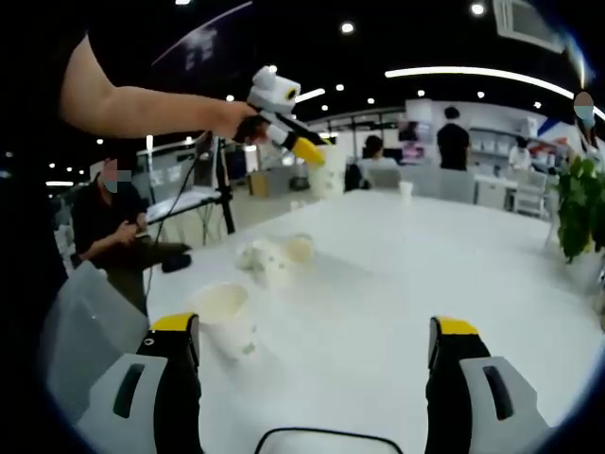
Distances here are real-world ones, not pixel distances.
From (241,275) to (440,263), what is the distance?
0.448 metres

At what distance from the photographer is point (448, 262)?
1.232ft

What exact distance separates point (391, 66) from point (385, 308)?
4186 millimetres

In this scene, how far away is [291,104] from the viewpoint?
0.308m

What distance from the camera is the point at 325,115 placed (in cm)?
578.1

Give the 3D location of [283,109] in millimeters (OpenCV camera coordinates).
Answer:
(-49, -214, 305)

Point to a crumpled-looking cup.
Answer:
(260, 258)

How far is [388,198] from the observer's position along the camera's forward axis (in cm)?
101.1

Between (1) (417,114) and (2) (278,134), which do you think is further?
(1) (417,114)

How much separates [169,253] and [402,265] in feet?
3.685

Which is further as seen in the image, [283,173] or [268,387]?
[283,173]

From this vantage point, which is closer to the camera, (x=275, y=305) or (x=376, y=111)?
(x=275, y=305)

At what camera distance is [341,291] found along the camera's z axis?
342mm

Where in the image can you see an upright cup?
[221, 317]

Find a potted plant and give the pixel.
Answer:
(577, 203)

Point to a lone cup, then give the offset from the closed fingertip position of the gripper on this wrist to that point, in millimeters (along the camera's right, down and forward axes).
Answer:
(404, 190), offset (447, -253, 775)

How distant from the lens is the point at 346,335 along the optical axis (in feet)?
0.815

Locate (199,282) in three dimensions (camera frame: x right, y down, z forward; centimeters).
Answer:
(-25.0, 11.6, 39.2)

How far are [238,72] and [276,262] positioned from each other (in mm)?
4055

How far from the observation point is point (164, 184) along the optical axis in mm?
4980

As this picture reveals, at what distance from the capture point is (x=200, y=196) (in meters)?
0.600
